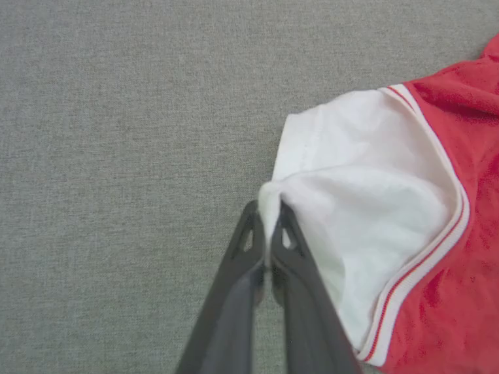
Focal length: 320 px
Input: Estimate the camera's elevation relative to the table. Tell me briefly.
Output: The camera is 16.8 centimeters above the table.
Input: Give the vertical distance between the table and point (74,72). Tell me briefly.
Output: Relative to the table, the height of point (74,72) is 0.0 centimeters.
